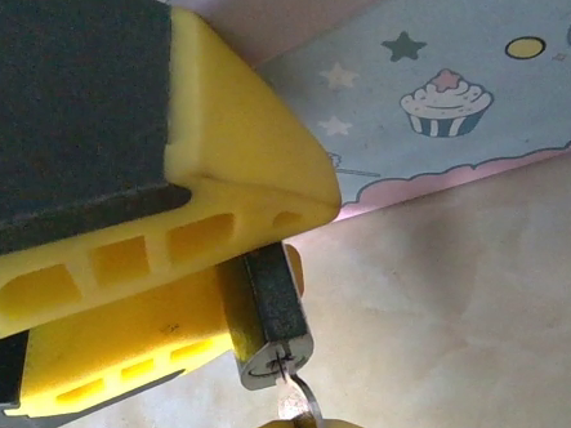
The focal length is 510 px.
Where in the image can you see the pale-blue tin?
[491,71]

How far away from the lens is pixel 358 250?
5.50 inches

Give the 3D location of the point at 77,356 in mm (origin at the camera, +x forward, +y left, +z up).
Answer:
(97, 40, -28)

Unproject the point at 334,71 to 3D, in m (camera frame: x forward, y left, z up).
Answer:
(0.091, -0.009, 0.025)

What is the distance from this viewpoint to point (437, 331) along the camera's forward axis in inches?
4.49

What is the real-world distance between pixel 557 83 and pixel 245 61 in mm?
56

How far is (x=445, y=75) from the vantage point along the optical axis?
91mm

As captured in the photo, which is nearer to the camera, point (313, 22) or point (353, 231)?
point (313, 22)

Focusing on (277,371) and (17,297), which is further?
(277,371)

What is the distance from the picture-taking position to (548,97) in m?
0.10

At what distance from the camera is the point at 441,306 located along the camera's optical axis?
0.380ft

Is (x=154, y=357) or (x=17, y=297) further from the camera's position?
(x=154, y=357)

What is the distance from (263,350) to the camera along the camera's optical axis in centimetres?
8.5

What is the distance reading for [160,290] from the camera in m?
0.10

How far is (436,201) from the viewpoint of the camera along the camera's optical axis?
0.13 meters

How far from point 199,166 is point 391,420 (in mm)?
79

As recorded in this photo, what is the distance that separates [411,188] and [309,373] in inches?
2.18
